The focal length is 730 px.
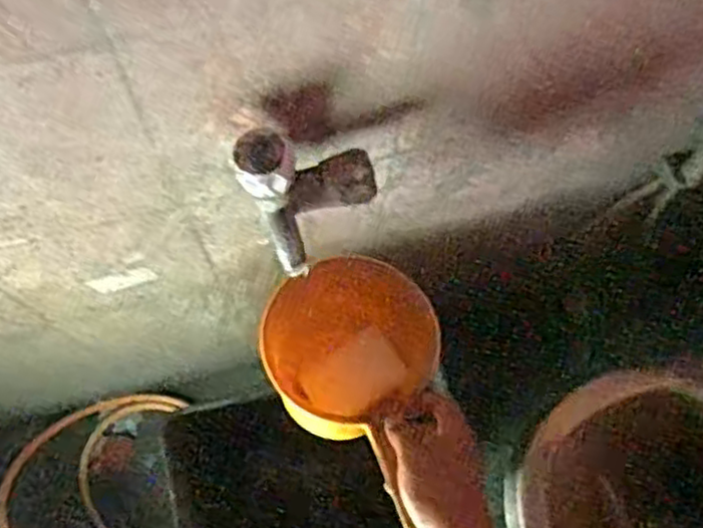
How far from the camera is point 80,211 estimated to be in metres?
0.613

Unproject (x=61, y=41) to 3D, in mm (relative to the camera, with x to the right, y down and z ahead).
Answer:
(-163, -125, 415)

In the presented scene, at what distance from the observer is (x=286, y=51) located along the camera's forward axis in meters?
0.483

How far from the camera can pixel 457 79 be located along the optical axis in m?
0.582

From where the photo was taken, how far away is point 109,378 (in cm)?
124.6

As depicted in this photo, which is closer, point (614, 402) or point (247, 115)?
point (247, 115)

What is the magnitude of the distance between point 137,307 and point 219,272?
0.112m

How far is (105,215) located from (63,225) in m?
0.035

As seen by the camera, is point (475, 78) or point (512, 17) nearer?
point (512, 17)

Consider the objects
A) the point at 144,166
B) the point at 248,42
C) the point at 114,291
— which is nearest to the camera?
the point at 248,42

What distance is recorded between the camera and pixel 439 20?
496 mm

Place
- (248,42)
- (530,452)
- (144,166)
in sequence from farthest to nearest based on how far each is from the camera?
(530,452), (144,166), (248,42)

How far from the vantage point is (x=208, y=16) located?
0.429m

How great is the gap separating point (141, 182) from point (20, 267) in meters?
0.180

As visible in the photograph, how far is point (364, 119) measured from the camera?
602 millimetres

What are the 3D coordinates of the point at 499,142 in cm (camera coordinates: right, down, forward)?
(14.8, -12.1, 72.8)

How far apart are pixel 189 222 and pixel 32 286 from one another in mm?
176

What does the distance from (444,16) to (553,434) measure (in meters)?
0.657

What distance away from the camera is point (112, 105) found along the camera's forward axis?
0.486 meters

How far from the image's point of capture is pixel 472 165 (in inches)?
30.04

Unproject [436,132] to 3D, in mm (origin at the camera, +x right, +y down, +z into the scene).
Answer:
(77, -120, 664)

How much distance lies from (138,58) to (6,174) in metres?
0.160

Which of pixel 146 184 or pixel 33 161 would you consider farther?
pixel 146 184
